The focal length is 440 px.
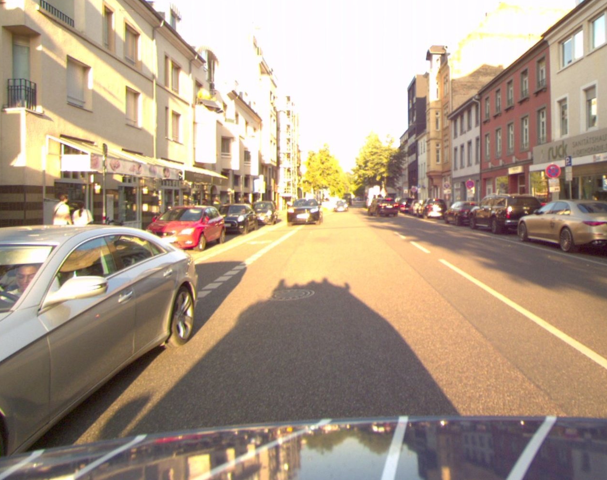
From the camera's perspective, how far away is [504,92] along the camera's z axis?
86.4 feet

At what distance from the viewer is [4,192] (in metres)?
15.0

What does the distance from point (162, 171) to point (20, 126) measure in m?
6.55

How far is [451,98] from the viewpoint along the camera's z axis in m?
41.0

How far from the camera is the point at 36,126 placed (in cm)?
1524

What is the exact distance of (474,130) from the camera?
109 ft

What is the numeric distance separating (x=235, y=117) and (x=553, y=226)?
3154 centimetres

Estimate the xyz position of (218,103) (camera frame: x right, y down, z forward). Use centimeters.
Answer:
(-587, -1016, 3401)

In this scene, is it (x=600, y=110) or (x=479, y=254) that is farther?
(x=600, y=110)

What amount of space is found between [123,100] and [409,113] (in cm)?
5629

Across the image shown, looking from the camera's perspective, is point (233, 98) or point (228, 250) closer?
point (228, 250)

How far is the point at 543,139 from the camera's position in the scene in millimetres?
21179

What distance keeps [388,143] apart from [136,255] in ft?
178

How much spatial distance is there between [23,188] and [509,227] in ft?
55.9

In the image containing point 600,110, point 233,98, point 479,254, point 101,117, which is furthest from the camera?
point 233,98

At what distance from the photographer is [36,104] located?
15307 mm

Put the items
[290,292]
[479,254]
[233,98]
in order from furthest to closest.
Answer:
1. [233,98]
2. [479,254]
3. [290,292]

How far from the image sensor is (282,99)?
208ft

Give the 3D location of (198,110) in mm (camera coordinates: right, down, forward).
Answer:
(-6141, -8191, 29037)

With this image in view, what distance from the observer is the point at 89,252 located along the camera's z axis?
4135 millimetres

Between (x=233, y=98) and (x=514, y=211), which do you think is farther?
(x=233, y=98)

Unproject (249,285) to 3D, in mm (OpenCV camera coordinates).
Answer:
(-908, 871, 9126)

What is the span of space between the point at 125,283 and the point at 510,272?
288 inches
